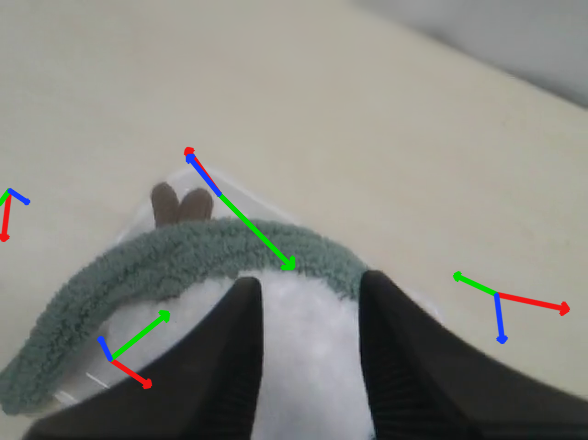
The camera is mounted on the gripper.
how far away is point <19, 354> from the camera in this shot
29.9 centimetres
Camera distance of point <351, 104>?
42.3 centimetres
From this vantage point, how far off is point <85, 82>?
38.4 centimetres
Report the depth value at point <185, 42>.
41.5 centimetres
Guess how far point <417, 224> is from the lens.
39.4 centimetres
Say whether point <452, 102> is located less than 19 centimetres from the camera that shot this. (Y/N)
N
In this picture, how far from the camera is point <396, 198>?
39.9 centimetres
